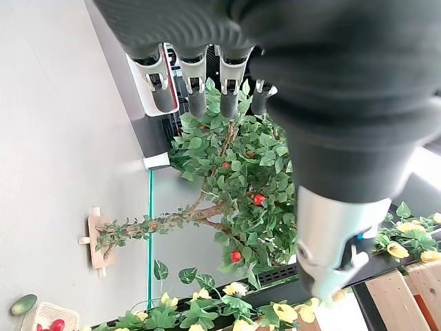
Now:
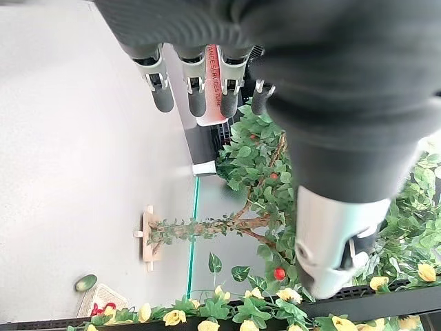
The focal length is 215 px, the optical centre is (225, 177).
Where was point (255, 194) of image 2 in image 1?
[210, 184]
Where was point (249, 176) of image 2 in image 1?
[202, 166]
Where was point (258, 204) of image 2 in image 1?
[212, 194]
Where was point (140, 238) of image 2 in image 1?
[87, 244]
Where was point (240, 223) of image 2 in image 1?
[196, 214]
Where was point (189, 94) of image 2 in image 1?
moved
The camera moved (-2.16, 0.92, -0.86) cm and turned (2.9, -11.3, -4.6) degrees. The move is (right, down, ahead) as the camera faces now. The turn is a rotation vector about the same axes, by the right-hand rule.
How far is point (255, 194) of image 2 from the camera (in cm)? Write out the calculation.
Match in image 1: (210, 184)
Lens distortion: small
Corrected for the turn = (210, 184) rotated by (-2.9, 11.3, 4.6) degrees = (252, 195)
Disparity in x = 252 - 255 = -3 px, too small to triangulate
Estimated depth ≈ 105.8 cm
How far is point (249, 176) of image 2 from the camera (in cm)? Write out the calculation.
Match in image 1: (202, 166)
Lens distortion: small
Corrected for the turn = (202, 166) rotated by (-2.9, 11.3, 4.6) degrees = (245, 177)
Disparity in x = 245 - 249 = -4 px, too small to triangulate
Estimated depth ≈ 113.9 cm
